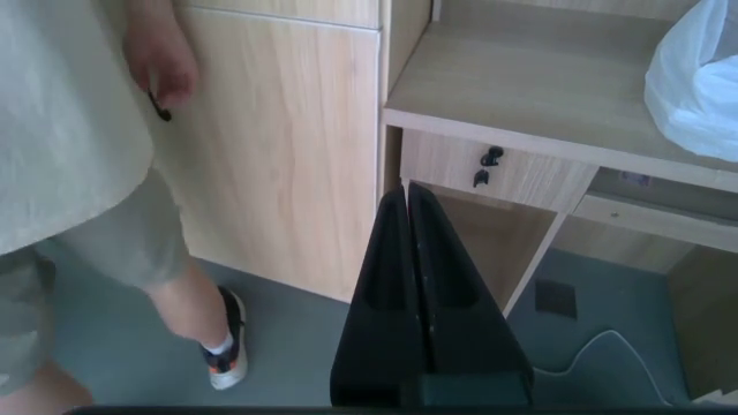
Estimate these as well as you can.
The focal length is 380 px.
farther object (the floor near x=288, y=346 | the bag near x=698, y=70): the floor
Distance (the bag near x=698, y=70, the floor near x=288, y=346): 37.3 in
camera range to the spot at x=457, y=218: 44.1 in
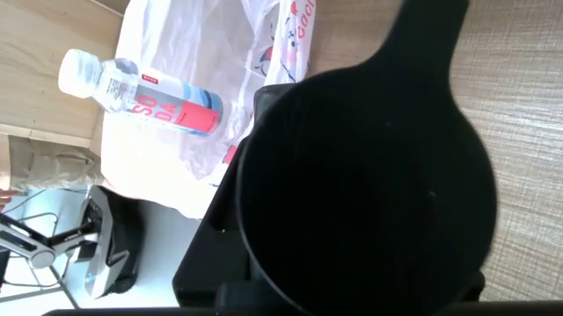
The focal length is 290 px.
farther object (the bag near x=176, y=167 | the bottle near x=141, y=92): the bag
Distance (the bottle near x=141, y=92, the bag near x=176, y=167): 3.5 in
camera range to the spot at x=12, y=108: 23.0 in
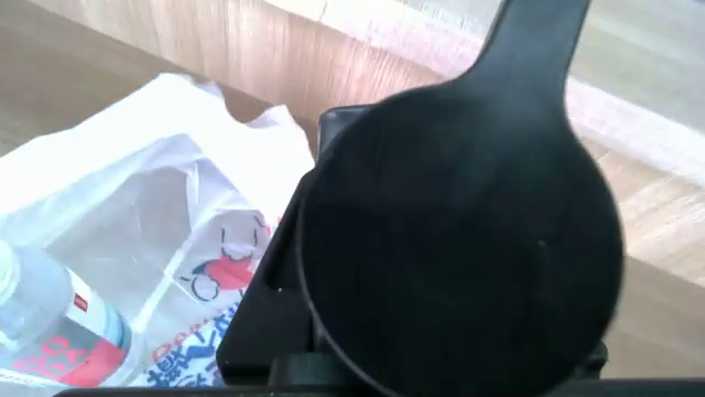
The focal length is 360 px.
Distance (the bag near x=142, y=199, the spot at x=10, y=203): 5.1 in
camera range to the bag near x=142, y=199: 13.7 in
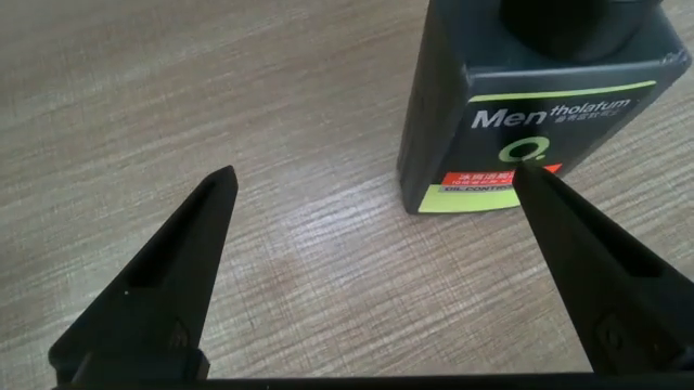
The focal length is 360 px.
Distance (the spot at x=385, y=322, the dark bottle near x=521, y=108): 4.4 in
camera range to the dark bottle near x=521, y=108: 3.7 in
